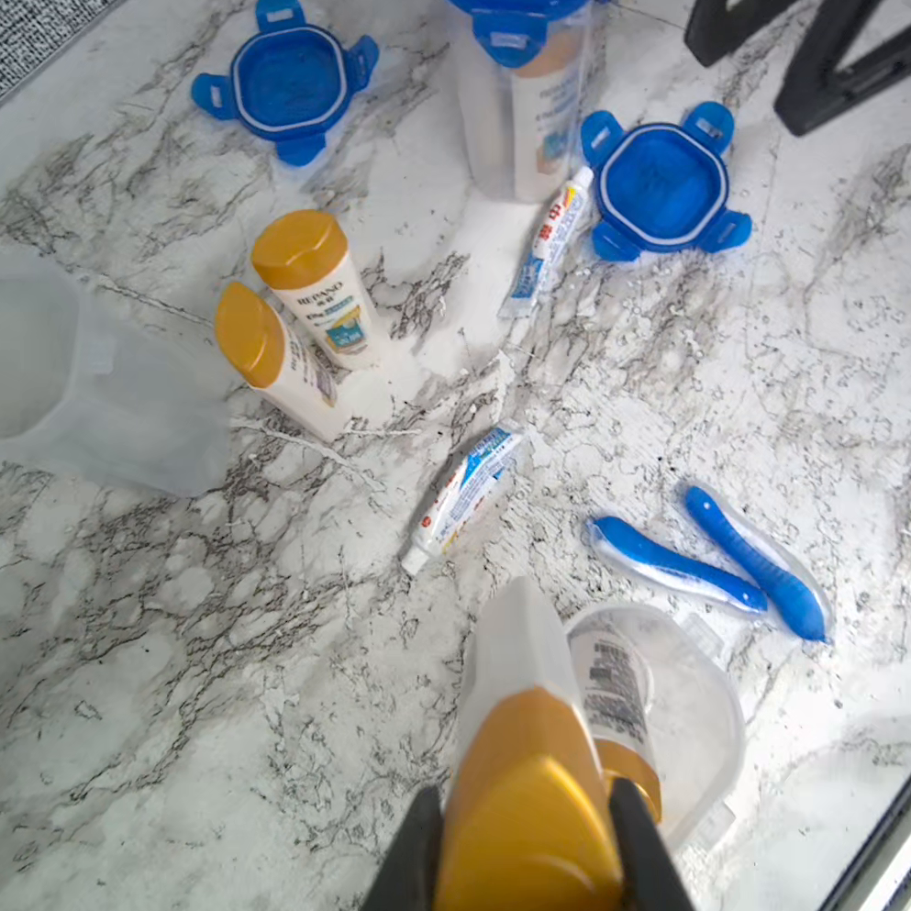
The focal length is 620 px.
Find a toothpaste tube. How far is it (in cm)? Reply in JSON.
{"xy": [493, 453], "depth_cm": 35.5}
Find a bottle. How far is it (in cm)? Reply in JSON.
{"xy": [261, 342], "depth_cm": 26.1}
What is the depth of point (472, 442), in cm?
36.9
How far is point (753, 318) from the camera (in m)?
0.385
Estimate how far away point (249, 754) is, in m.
0.333
